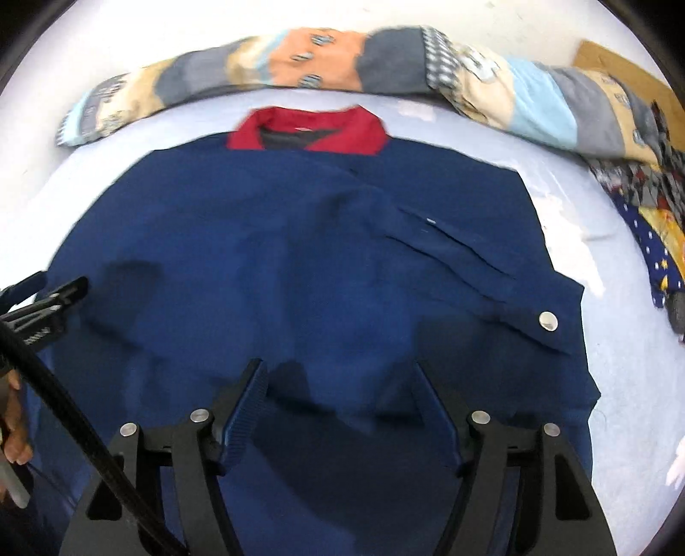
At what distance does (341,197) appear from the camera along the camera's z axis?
0.175 m

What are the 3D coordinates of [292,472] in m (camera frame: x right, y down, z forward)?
(-0.021, 0.085, 0.104)

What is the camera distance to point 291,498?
98mm

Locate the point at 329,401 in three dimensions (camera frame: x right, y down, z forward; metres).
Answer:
(-0.003, 0.051, 0.119)

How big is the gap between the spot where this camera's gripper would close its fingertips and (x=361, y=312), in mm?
31

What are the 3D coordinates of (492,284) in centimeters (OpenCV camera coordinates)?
(9.7, -0.6, 14.3)

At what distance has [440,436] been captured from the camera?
73 mm

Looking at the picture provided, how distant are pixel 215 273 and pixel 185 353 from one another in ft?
0.174

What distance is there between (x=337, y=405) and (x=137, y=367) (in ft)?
0.398

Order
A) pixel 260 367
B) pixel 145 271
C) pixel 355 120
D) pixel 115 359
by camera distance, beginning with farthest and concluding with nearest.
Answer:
pixel 355 120, pixel 145 271, pixel 115 359, pixel 260 367

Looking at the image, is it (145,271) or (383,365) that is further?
(145,271)

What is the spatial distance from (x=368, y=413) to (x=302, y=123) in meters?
0.307

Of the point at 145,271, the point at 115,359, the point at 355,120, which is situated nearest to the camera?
the point at 115,359

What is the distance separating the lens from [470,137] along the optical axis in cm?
30.3

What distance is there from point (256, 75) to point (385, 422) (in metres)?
0.512

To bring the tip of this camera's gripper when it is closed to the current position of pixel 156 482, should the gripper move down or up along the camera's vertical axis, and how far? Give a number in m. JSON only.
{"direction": "down", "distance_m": 0.025}

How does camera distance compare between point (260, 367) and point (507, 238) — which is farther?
point (507, 238)

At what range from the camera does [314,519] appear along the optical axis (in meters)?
0.092

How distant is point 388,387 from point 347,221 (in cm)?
10.6

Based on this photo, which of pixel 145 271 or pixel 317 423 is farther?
pixel 145 271

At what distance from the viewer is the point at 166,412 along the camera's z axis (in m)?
0.110

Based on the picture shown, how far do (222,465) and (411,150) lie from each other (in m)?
0.269

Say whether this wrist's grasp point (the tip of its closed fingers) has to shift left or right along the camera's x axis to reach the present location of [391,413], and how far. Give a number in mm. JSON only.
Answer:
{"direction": "right", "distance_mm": 25}

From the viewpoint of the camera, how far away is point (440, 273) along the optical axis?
0.148 m

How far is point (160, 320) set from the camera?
0.137 meters

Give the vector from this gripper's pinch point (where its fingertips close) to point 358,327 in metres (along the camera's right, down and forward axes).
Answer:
(0.010, -0.020, 0.005)

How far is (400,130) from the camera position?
297 mm
